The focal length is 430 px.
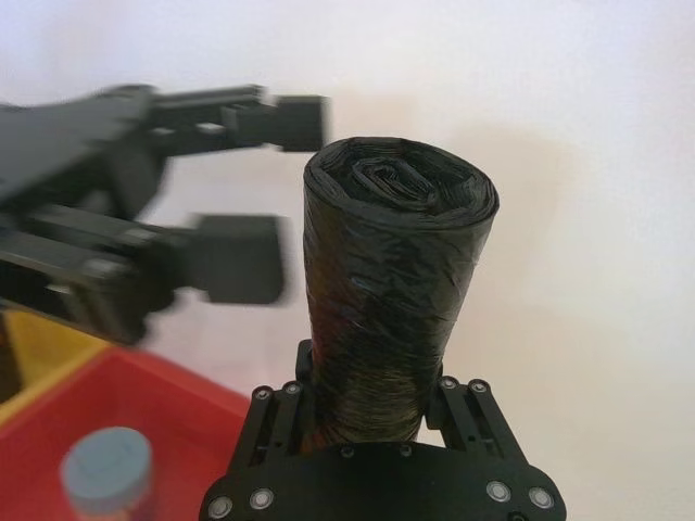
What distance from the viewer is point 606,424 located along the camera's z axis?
23.7 cm

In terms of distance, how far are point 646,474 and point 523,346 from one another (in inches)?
3.96

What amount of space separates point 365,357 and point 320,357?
0.063 ft

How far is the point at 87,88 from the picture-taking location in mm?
282

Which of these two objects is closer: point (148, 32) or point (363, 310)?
point (363, 310)

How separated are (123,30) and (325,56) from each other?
0.440ft

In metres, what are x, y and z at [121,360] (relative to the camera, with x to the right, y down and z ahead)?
(-0.191, 0.084, 0.355)

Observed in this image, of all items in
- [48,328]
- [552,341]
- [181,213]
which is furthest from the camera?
[48,328]

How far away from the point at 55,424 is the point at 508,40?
1.276 ft

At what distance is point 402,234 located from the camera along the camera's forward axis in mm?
86

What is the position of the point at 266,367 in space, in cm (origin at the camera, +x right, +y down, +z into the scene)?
(-6.6, 8.5, 33.7)

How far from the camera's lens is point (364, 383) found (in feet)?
0.409

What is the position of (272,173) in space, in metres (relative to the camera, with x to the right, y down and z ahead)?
(-0.047, -0.053, 0.260)

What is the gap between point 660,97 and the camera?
16.7 cm

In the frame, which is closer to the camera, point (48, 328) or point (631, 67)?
point (631, 67)

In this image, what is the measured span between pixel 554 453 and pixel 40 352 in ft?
1.430

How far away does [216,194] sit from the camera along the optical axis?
11.16 inches

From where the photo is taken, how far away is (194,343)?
13.88 inches

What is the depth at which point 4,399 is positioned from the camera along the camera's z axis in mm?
361

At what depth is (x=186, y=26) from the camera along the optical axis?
23.8 centimetres

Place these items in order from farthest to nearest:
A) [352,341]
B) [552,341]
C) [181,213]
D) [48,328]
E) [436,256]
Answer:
[48,328], [181,213], [552,341], [352,341], [436,256]

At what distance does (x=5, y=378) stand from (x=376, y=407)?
1.231 ft

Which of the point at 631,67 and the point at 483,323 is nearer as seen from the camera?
the point at 631,67
